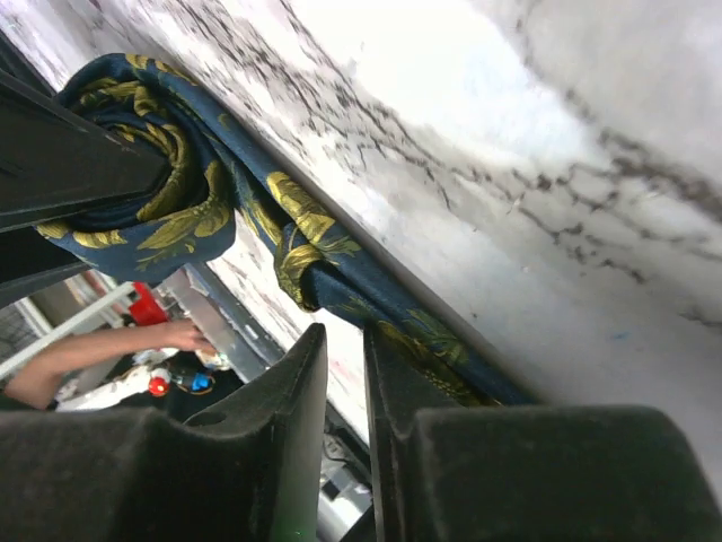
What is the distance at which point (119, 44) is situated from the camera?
0.173 meters

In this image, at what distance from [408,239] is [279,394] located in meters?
0.046

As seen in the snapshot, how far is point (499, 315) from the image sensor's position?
98 millimetres

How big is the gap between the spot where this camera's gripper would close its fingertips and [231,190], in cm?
6.2

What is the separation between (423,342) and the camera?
4.61 inches

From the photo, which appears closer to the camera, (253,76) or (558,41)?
(558,41)

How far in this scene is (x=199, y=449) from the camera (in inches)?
1.69

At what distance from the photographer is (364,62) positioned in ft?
0.259

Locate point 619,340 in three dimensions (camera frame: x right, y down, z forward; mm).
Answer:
(44, 12, 76)

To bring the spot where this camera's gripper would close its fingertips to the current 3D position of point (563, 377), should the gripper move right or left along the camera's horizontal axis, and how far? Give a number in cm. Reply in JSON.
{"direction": "right", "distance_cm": 4.9}

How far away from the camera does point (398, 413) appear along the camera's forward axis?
7.5 centimetres

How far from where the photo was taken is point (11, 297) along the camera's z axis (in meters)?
0.163

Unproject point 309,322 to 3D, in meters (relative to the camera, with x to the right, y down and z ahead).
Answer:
(-0.028, 0.025, 0.225)

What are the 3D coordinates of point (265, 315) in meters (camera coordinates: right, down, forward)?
(-0.067, 0.029, 0.303)

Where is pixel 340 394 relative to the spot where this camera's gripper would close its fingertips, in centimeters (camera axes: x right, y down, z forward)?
(-0.9, 5.9, 13.8)

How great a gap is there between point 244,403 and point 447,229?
53 mm

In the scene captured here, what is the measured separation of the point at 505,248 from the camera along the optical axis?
8.3 centimetres

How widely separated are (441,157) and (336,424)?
1.089 ft

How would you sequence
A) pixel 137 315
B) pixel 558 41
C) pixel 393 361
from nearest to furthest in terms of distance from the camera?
pixel 558 41, pixel 393 361, pixel 137 315

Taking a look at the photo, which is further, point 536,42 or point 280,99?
point 280,99

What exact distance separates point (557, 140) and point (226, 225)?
12.1cm

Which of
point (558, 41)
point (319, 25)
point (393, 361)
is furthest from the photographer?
point (393, 361)

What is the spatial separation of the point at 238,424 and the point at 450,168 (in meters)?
0.056

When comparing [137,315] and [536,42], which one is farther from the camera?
[137,315]

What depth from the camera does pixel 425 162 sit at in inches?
3.30

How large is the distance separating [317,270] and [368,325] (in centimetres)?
2.3

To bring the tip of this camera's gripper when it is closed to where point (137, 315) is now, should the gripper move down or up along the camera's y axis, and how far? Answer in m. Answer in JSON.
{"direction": "down", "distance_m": 0.086}
